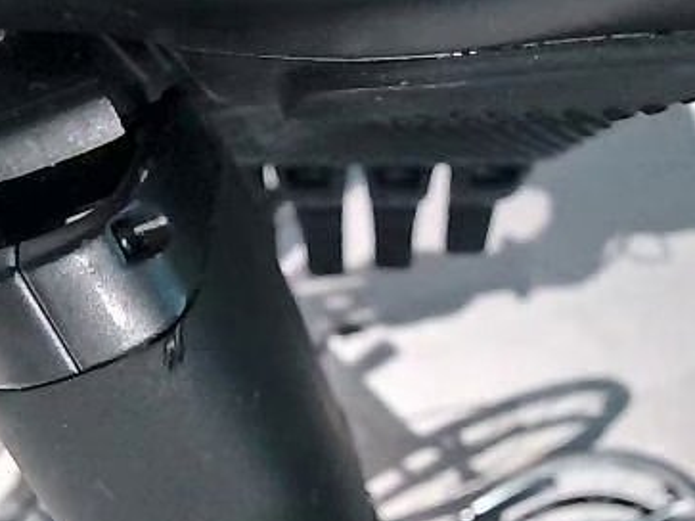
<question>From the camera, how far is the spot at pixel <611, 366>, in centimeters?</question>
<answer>About 69.9 cm.</answer>
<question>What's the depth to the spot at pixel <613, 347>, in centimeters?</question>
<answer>About 69.3 cm.</answer>
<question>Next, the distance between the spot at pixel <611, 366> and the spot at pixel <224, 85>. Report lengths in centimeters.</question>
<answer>About 72.8 cm.</answer>
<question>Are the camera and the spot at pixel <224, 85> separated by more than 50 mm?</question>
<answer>Yes.</answer>
